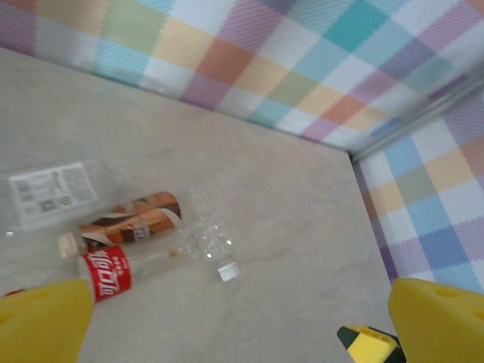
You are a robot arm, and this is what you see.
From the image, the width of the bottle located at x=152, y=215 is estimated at 5 cm.
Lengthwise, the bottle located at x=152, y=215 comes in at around 16 cm.
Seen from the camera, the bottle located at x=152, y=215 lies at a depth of 42 cm.
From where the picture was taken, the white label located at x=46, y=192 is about 37 cm away.
